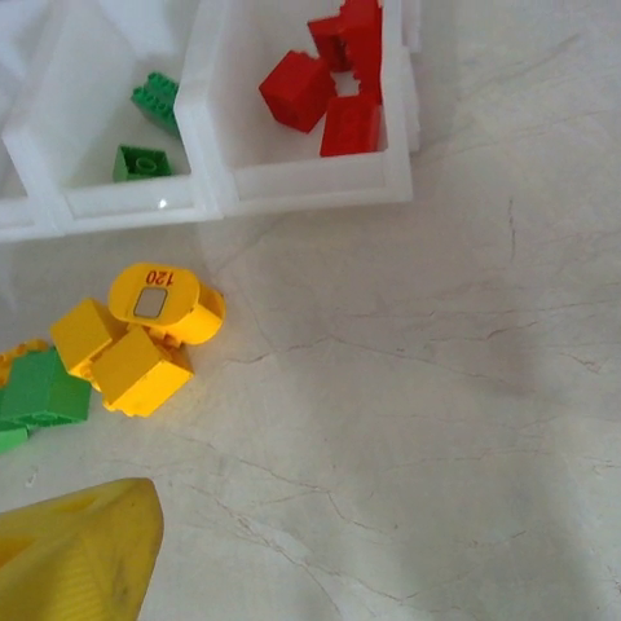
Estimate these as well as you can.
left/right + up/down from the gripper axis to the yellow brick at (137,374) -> left: 14.1 cm, down: 8.3 cm
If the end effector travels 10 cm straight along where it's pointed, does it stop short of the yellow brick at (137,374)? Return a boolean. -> true
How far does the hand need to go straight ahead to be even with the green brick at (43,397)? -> approx. 17.0 cm
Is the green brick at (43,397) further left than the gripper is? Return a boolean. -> true
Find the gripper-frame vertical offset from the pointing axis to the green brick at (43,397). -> down: 10.0 cm
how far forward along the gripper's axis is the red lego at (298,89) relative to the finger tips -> approx. 29.6 cm
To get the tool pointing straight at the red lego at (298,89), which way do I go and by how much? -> left: 6.1 cm, up: 5.7 cm
